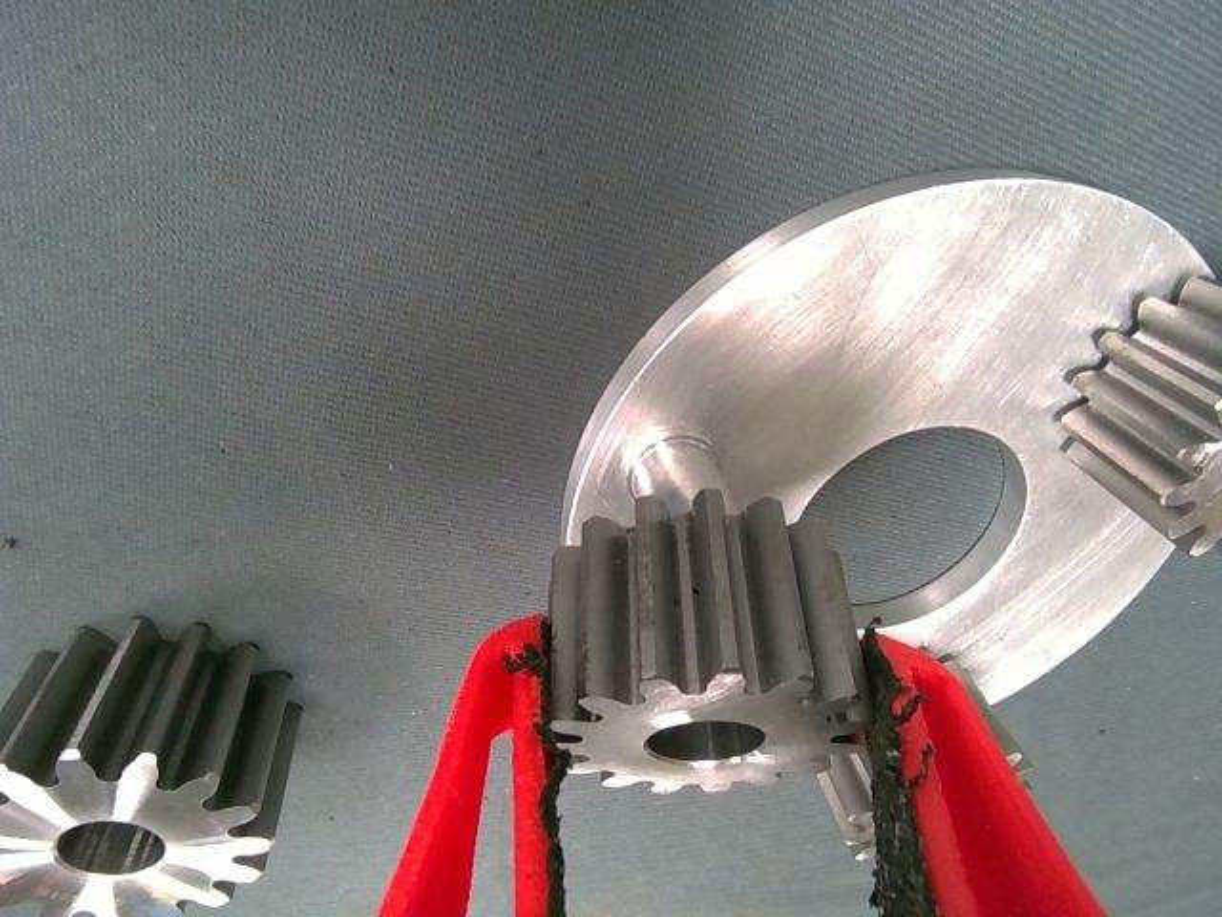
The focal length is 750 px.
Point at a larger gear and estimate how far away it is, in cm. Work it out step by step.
Position in the image: (707, 654)
Endpoints: (552, 648), (856, 634)
Size in pixels = √((856 - 552)² + (648 - 634)²) = 304 px
Actual size ≈ 3.6 cm
Depth = focal length · actual size / size in pixels = 750 · 3.6 / 304 = 8.9 cm
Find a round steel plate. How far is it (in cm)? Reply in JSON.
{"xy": [940, 300], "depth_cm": 12.2}
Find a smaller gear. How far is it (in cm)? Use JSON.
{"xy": [1148, 421], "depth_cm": 12.2}
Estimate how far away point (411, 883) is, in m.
0.064
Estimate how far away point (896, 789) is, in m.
0.078
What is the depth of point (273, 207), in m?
0.104
